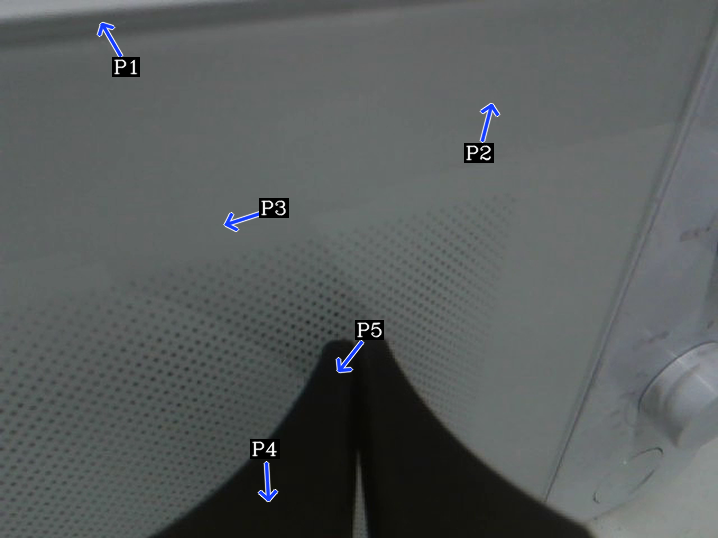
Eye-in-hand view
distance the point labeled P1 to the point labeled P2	72 millimeters
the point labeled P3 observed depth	101 millimeters
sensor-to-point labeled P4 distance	66 millimeters
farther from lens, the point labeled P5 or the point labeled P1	the point labeled P5
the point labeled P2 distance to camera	114 millimeters
